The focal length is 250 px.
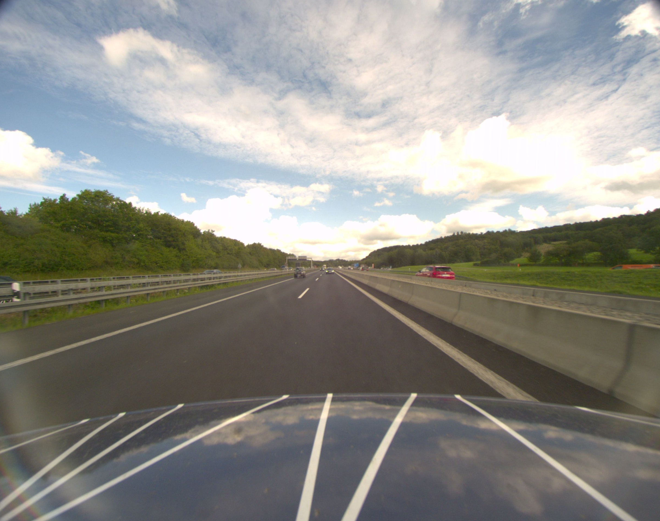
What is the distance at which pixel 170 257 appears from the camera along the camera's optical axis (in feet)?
161

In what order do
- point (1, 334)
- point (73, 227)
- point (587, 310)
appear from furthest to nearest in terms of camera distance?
1. point (73, 227)
2. point (1, 334)
3. point (587, 310)

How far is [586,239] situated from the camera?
7800 cm

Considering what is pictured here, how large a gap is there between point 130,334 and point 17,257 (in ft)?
111

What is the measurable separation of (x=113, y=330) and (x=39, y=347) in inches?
60.5

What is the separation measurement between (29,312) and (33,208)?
5249 centimetres

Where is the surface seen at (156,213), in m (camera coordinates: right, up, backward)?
(-36.22, 9.60, -52.17)

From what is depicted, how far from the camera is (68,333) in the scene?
22.6 feet

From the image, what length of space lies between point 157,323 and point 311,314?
4.96m

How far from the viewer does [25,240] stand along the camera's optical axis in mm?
29321

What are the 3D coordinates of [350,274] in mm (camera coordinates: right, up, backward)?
(3101, -2234, -38552)

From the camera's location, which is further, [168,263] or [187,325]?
[168,263]

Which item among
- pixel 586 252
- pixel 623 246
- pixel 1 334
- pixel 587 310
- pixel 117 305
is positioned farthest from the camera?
pixel 586 252

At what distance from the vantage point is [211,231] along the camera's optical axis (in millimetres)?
74739

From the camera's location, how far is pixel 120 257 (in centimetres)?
3867

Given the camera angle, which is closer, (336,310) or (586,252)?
(336,310)

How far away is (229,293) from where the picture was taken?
1663 centimetres

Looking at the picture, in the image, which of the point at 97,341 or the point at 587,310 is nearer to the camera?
the point at 587,310

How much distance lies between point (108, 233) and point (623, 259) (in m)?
119

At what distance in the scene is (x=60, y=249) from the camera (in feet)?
101

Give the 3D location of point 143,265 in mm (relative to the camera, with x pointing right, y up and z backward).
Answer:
(-32174, -1014, -42764)

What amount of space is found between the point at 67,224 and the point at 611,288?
207 ft

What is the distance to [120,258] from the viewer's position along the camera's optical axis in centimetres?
3851
